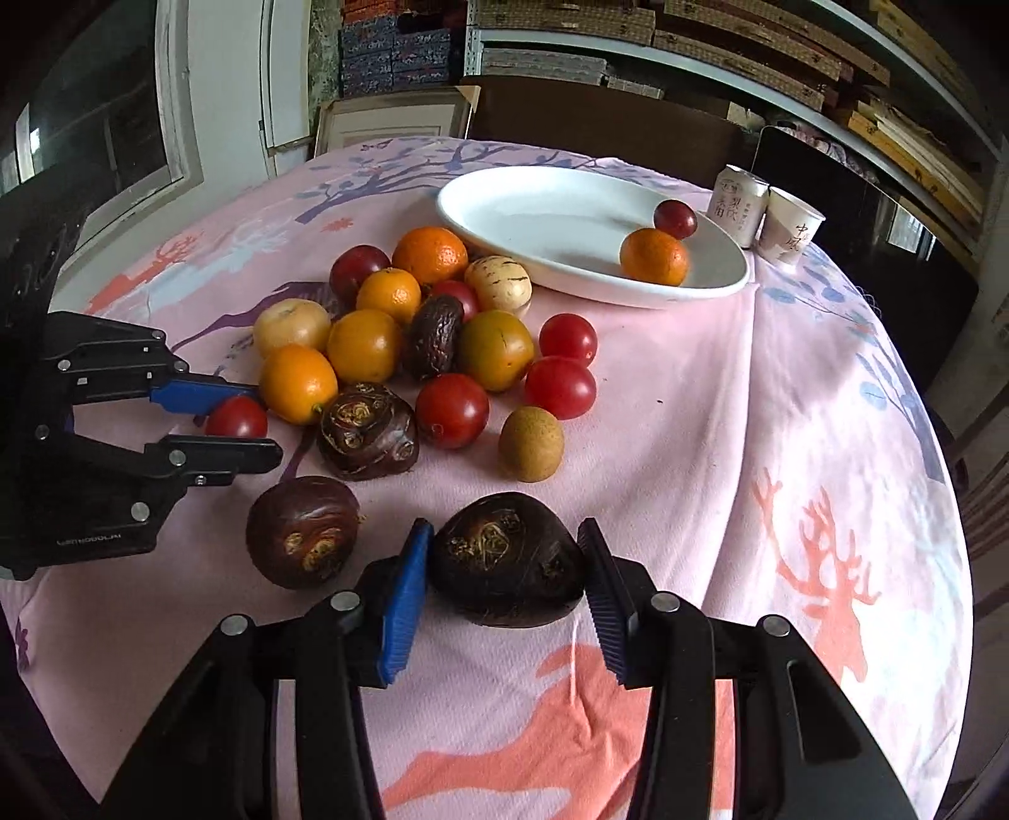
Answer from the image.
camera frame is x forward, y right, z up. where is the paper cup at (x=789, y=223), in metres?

0.292, 0.306, 0.223

